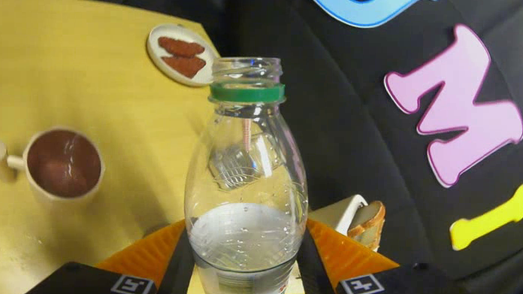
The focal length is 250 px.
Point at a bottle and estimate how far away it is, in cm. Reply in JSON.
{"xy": [246, 195], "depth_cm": 9.6}
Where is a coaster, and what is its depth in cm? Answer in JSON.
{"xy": [181, 55], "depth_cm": 57.7}
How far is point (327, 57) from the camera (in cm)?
57.1
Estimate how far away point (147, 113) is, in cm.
43.0
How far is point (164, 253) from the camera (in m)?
0.098
